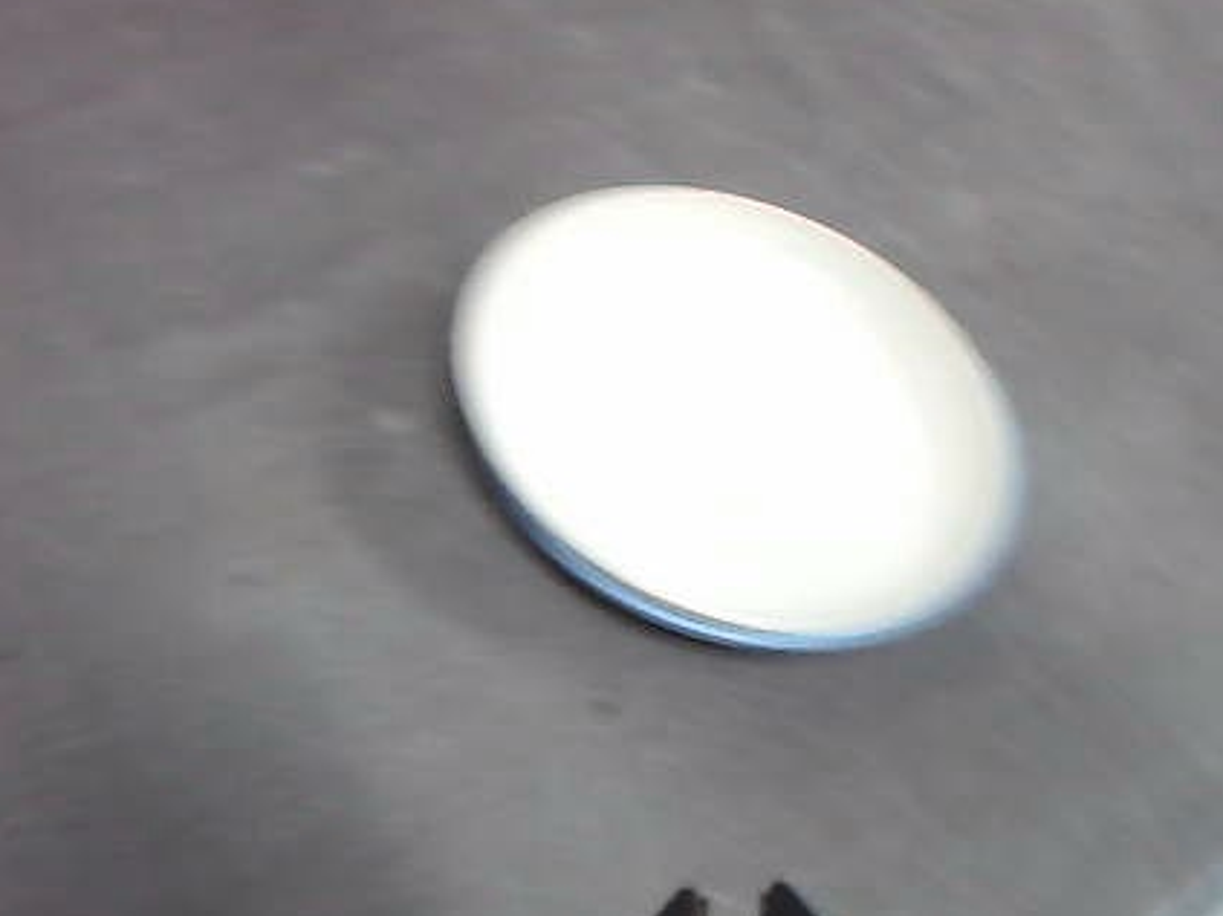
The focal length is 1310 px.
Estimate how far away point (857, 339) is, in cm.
52.3
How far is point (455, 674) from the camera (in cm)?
42.4
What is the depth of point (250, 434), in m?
0.459
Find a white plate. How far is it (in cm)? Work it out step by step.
Position in the image: (730, 411)
Edges: (453, 329), (1015, 516)
Size in pixels = √((1015 − 453)² + (516 − 329)²) = 592 px
True size ≈ 21.4 cm
Depth = focal length × true size ÷ size in pixels = 1310 × 21.4 ÷ 592 = 47.4 cm
